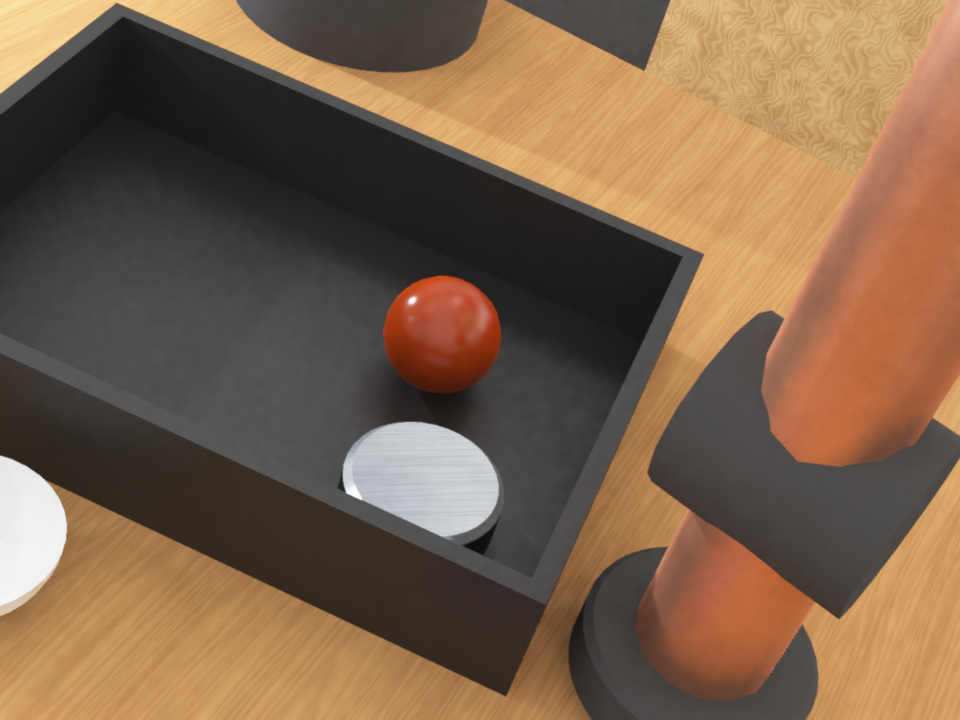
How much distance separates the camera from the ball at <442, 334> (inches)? 32.7
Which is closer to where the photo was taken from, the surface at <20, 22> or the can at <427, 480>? can at <427, 480>
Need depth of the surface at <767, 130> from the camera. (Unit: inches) 70.4
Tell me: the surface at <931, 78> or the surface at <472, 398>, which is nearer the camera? surface at <931, 78>
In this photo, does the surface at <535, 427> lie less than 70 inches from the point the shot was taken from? Yes
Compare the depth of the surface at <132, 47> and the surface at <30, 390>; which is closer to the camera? surface at <30, 390>
